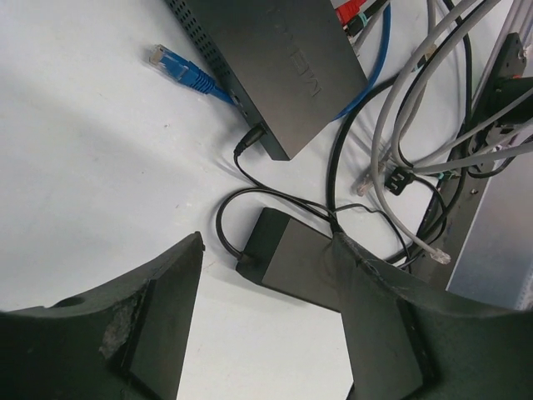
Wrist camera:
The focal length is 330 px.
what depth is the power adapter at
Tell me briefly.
I'd estimate 25.0 cm.
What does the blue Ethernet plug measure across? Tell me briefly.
About 1.4 cm across.
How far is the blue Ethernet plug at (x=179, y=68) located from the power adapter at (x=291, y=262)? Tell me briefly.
About 15.6 cm, straight-line.
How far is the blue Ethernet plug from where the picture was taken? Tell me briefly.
20.1 cm or so.
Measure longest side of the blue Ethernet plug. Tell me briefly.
6.1 cm or so.
